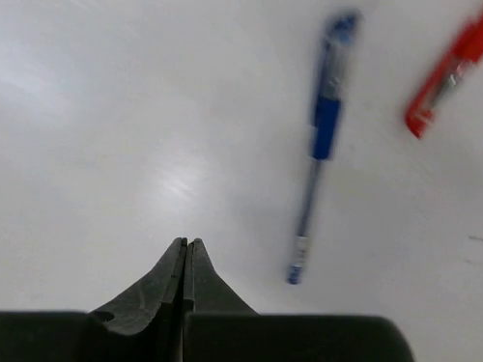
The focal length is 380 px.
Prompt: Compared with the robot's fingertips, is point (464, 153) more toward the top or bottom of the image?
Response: Top

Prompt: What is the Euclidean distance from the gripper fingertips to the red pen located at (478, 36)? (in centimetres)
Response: 15.5 centimeters

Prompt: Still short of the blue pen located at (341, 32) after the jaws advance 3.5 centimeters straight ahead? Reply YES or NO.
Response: YES

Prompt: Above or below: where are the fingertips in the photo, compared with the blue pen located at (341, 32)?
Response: Below

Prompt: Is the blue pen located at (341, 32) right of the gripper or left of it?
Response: Right

